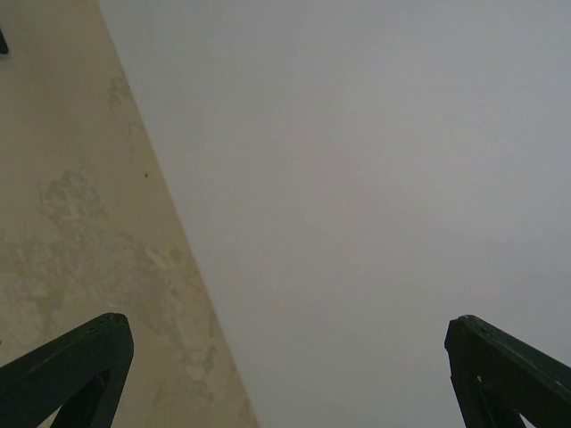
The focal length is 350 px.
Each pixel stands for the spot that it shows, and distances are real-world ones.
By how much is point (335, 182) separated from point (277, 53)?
204 millimetres

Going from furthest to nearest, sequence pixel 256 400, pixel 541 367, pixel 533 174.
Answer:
pixel 256 400, pixel 533 174, pixel 541 367

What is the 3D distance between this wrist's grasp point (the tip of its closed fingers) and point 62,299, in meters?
0.376

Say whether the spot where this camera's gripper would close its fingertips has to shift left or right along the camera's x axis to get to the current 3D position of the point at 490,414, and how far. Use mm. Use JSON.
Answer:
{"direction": "right", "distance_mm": 46}

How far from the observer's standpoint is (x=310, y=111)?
19.69 inches

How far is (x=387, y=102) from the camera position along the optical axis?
0.464 m

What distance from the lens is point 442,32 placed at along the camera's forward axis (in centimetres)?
42.9

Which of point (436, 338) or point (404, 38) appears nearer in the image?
point (404, 38)

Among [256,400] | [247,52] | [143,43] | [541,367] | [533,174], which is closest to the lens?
[541,367]

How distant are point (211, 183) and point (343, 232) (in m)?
0.228

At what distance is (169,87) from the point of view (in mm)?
569

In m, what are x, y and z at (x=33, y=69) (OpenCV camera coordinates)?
(-0.316, -0.178, 0.433)

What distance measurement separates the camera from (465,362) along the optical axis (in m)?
0.086

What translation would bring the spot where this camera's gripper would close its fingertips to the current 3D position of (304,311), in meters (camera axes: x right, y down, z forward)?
(0.030, 0.125, 0.461)

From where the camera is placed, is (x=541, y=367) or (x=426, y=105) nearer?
(x=541, y=367)

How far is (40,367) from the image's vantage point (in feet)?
0.210

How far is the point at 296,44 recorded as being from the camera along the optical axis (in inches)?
19.33

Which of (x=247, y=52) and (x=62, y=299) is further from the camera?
(x=247, y=52)

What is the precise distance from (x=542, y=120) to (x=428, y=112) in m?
0.128

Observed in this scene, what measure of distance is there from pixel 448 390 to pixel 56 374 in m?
0.565

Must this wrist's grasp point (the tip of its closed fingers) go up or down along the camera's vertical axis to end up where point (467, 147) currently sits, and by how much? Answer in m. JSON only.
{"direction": "up", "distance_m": 0.116}

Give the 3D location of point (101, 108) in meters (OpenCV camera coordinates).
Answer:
(-0.275, -0.155, 0.517)

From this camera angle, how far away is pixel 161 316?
0.494m

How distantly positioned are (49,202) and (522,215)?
0.571 meters

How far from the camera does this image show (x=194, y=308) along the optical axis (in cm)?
56.5

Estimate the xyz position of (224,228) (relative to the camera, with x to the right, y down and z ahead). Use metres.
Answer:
(-0.101, 0.027, 0.579)

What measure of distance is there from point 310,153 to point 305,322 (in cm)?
26.6
